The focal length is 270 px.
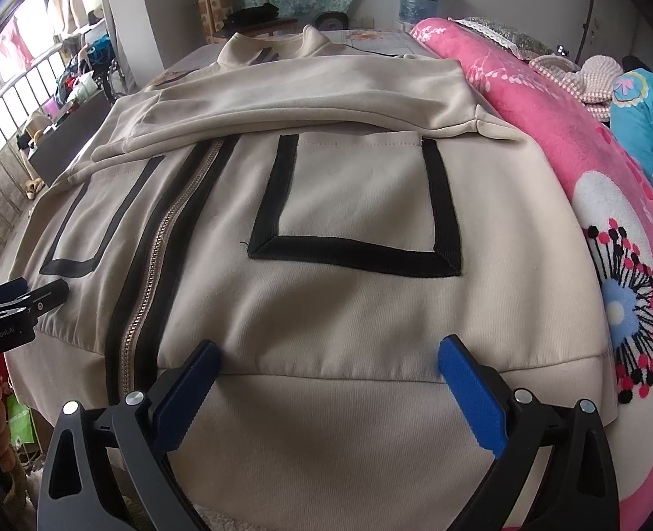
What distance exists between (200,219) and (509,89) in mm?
391

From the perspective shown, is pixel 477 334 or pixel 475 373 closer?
pixel 475 373

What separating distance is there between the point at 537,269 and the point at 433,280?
66mm

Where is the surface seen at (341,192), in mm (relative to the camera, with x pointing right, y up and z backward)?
(9, 43, -154)

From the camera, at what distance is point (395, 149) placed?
182mm

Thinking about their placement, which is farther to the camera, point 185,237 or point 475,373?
point 185,237

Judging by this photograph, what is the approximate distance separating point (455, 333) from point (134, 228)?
0.207 m

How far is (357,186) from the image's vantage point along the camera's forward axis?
0.157 meters

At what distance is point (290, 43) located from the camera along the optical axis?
0.336 m

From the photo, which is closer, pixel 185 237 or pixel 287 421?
pixel 287 421

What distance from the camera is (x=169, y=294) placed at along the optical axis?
13.1cm

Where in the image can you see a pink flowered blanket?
(593, 162)

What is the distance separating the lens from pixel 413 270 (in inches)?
5.22

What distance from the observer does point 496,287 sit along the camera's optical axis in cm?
12.0

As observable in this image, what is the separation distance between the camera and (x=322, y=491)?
8.4 cm

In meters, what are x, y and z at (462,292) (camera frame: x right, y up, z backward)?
(0.069, -0.014, -0.124)

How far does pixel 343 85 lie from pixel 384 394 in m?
0.254

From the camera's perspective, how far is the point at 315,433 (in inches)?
3.90
